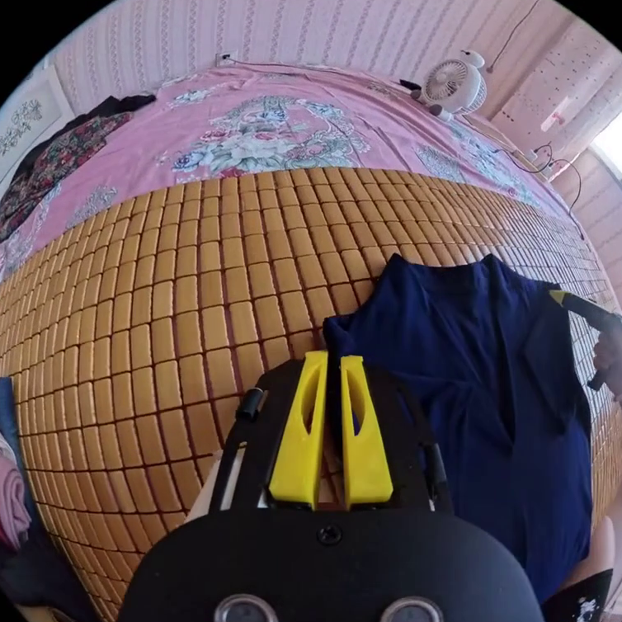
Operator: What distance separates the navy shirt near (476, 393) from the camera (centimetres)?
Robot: Close to 18.2 centimetres.
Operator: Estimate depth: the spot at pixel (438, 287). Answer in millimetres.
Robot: It's about 231 millimetres away.
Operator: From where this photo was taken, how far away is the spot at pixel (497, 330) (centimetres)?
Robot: Close to 21.8 centimetres.
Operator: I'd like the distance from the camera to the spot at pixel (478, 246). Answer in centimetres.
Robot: The spot at pixel (478, 246) sits about 28.3 centimetres away.
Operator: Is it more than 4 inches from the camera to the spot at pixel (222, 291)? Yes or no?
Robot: Yes.
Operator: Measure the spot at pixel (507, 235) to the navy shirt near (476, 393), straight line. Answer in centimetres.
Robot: They're about 32.3 centimetres apart.
